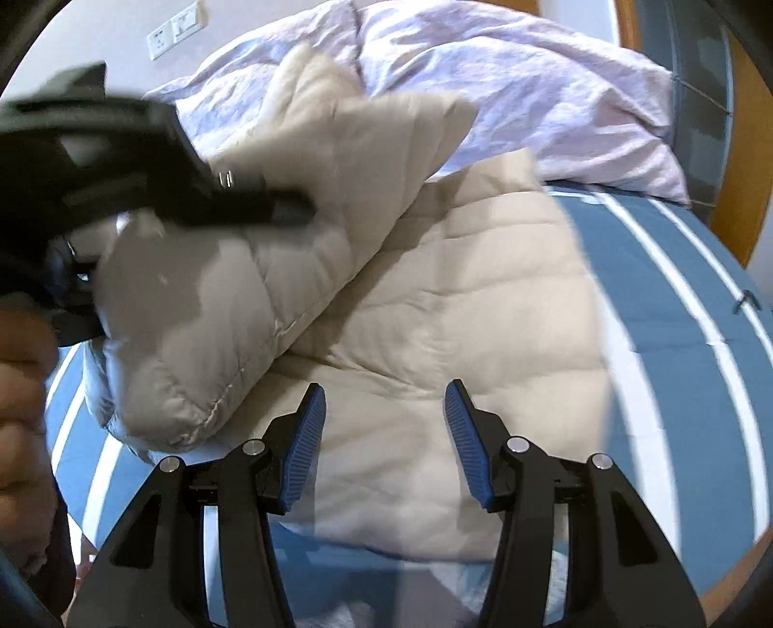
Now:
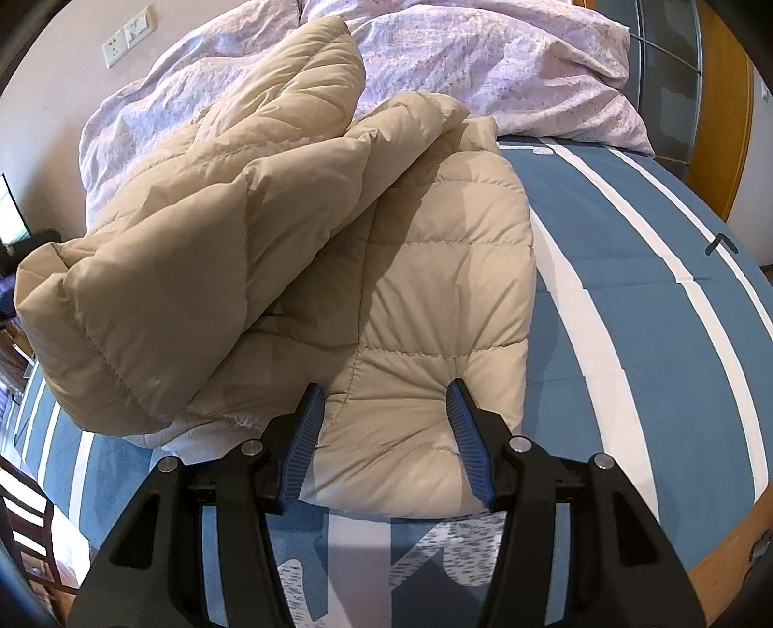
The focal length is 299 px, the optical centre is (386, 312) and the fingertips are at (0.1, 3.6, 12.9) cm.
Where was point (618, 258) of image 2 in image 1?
[660, 319]
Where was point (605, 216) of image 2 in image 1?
[647, 273]
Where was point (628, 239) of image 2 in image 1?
[667, 298]
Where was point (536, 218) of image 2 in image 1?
[591, 274]
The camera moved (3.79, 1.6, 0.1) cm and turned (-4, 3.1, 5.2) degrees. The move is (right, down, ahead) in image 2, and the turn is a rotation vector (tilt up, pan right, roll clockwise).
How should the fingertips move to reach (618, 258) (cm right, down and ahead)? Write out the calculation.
Match in image 1: (660, 319)
Lens distortion: too large to triangulate
Depth by eye ≈ 17.7 cm
Right of the camera ≈ 18.0 cm
Down from the camera ≈ -4.2 cm
From the fingertips = (right, down, depth) − fingertips = (18.0, -4.2, 17.7) − (0.1, 3.6, 12.9) = (17.9, -7.8, 4.8) cm
Would closing now pinch that exact spot? no
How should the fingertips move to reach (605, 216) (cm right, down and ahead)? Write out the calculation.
Match in image 1: (647, 273)
Lens distortion: too large to triangulate
Depth by eye ≈ 21.3 cm
Right of the camera ≈ 20.5 cm
Down from the camera ≈ -9.0 cm
From the fingertips = (right, down, depth) − fingertips = (20.5, -9.0, 21.3) − (0.1, 3.6, 12.9) = (20.4, -12.6, 8.4) cm
Would closing now pinch that exact spot? no
